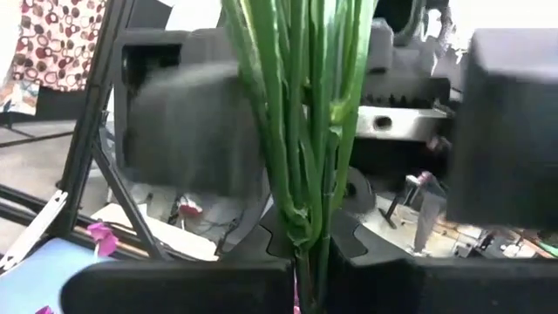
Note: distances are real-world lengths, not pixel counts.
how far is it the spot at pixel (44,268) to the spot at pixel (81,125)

27.3 centimetres

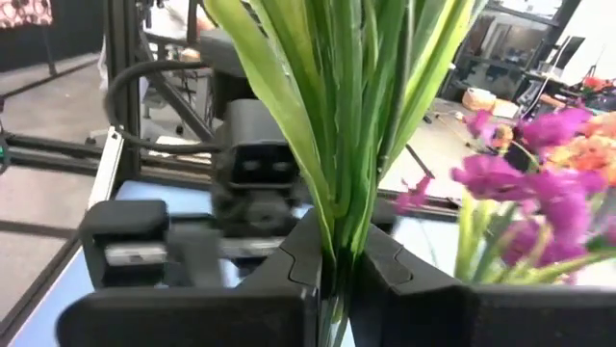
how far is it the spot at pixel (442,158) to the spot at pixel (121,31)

332.9 centimetres

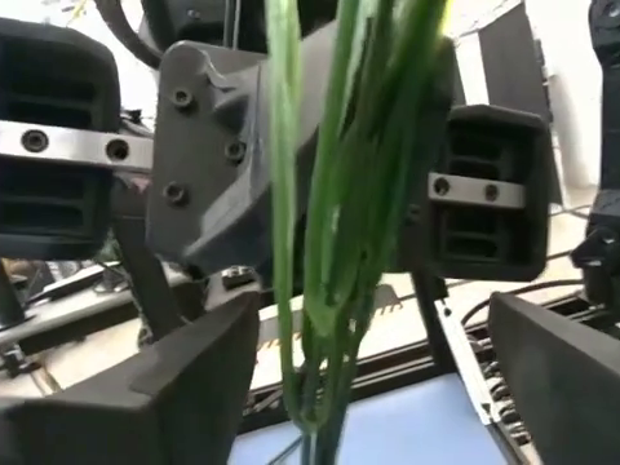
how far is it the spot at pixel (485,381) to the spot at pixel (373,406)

14.4 centimetres

